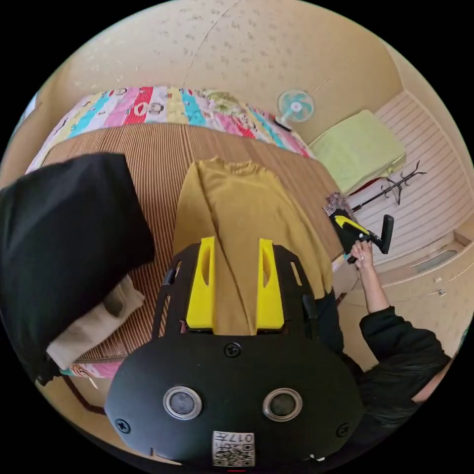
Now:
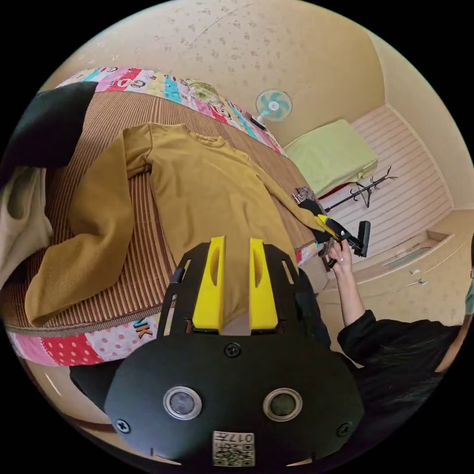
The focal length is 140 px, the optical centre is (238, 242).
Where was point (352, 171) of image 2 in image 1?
[382, 167]
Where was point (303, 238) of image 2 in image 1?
[333, 251]
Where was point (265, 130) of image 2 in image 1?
[291, 131]
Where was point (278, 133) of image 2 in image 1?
[304, 132]
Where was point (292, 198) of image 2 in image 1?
[322, 211]
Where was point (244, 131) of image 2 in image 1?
[272, 141]
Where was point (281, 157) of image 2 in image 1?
[309, 162]
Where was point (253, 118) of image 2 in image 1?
[277, 121]
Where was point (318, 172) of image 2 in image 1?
[348, 168]
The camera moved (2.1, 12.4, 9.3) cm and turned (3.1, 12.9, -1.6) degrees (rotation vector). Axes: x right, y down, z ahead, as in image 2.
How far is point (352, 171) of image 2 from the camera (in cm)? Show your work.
In image 1: (382, 167)
Lens distortion: too large to triangulate
Estimated depth ≈ 151.2 cm
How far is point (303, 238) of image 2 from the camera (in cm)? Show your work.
In image 1: (333, 251)
Lens distortion: too large to triangulate
Estimated depth ≈ 66.5 cm
